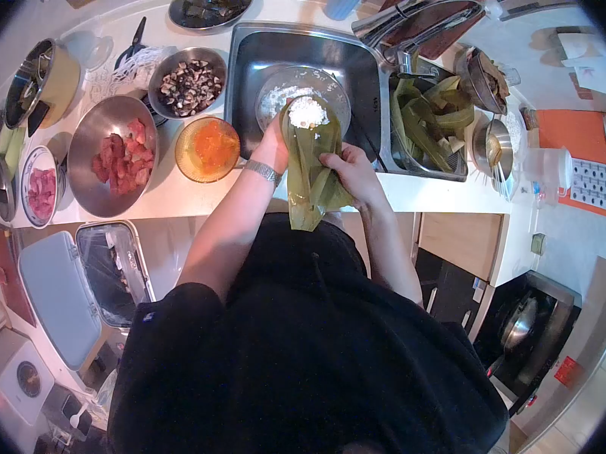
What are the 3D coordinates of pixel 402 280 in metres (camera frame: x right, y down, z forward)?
(0.157, 0.086, 0.339)

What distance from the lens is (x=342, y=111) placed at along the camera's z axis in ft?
2.01

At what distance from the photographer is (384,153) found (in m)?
0.57

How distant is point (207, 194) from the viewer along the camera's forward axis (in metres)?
0.47

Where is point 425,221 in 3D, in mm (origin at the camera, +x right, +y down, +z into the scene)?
(826, -37, 1416)

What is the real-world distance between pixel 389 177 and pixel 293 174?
35.6cm

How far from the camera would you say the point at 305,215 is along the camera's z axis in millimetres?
320

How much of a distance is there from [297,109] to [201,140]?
202mm

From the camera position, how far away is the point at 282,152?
1.128 feet

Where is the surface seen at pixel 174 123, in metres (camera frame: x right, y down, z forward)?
(-0.281, -0.228, 0.418)

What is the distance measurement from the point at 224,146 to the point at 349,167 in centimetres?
25.6

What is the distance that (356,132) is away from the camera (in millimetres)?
618

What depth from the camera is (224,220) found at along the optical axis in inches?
12.10

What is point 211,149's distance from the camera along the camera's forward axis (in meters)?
0.42

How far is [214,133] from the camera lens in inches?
15.75
